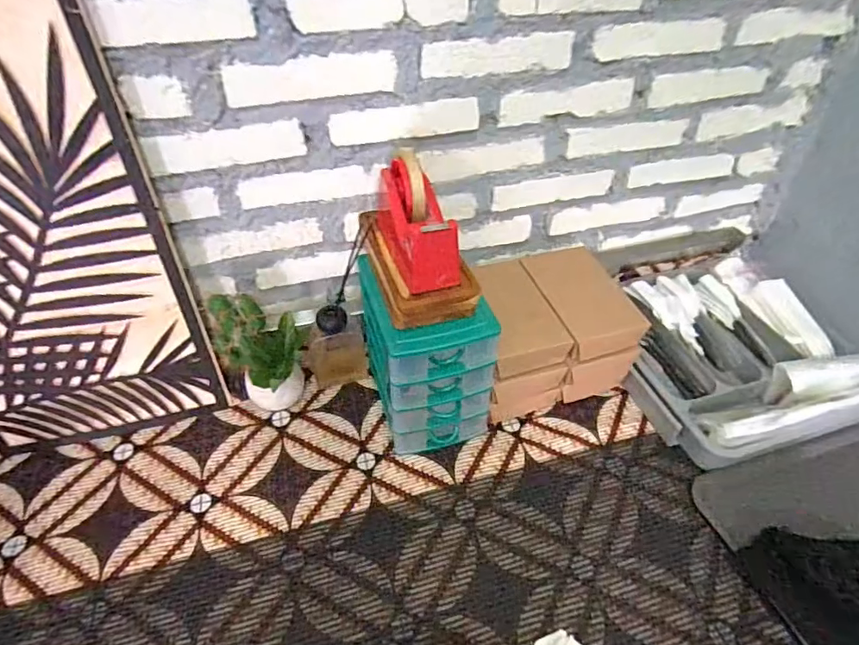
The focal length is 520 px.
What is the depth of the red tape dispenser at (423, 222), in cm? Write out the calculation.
Edge pixels: (397, 152), (457, 285)
True span ≈ 17.0 cm
Span in pixels = √((457 - 397)² + (285 - 152)²) = 146 px
Depth = focal length × true span / span in pixels = 520 × 17.0 / 146 = 60.5 cm
